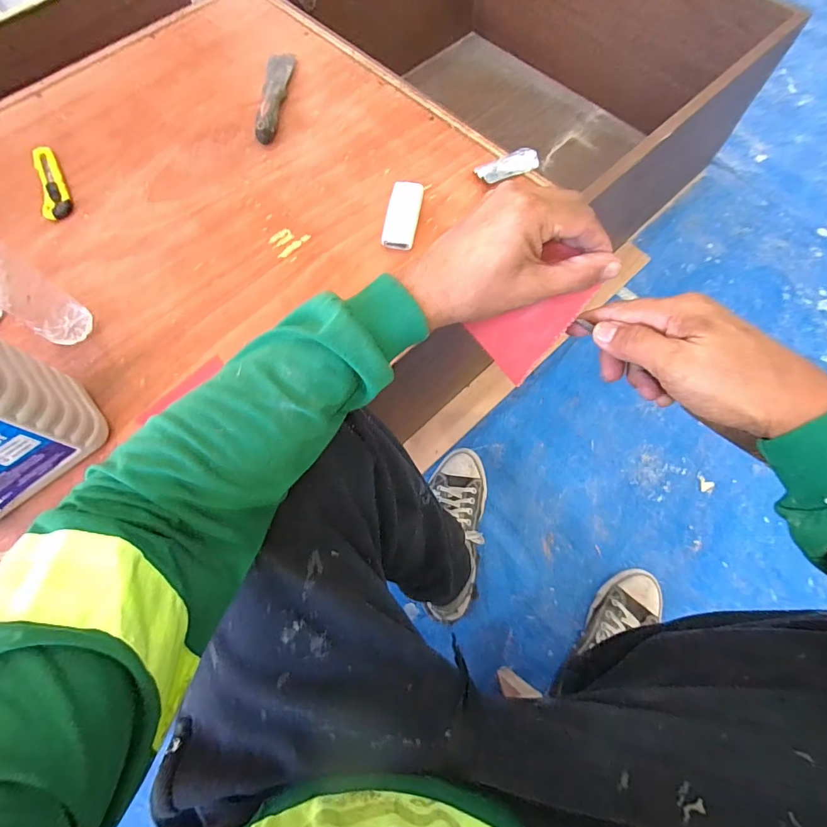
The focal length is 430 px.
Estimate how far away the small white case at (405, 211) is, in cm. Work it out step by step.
Edge pixels: (409, 182), (394, 250)
True span across the line of sight: about 9.3 cm
Apparent span = sqrt((409 - 394)^2 + (250 - 182)^2) = 70 px
Distance from the camera = focal length * true span / apparent span = 430 * 9.3 / 70 = 57.1 cm
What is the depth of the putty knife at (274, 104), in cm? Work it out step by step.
Edge pixels: (286, 54), (260, 144)
True span across the line of sight: about 14.5 cm
Apparent span = sqrt((286 - 260)^2 + (144 - 54)^2) = 94 px
Distance from the camera = focal length * true span / apparent span = 430 * 14.5 / 94 = 66.3 cm
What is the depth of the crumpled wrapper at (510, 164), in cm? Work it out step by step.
Edge pixels: (475, 176), (538, 155)
True span across the line of sight: about 9.3 cm
Apparent span = sqrt((538 - 475)^2 + (176 - 155)^2) = 66 px
Distance from the camera = focal length * true span / apparent span = 430 * 9.3 / 66 = 60.6 cm
